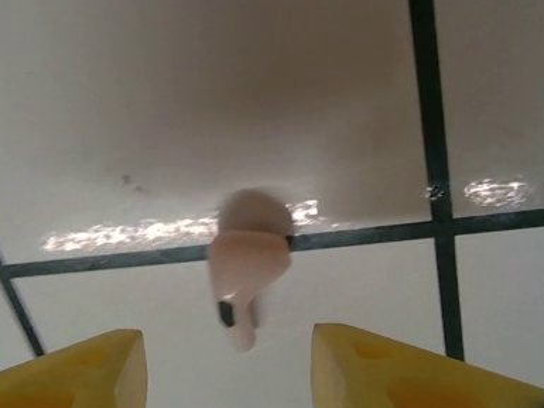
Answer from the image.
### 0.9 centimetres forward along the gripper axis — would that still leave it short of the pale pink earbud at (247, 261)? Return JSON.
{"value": true}

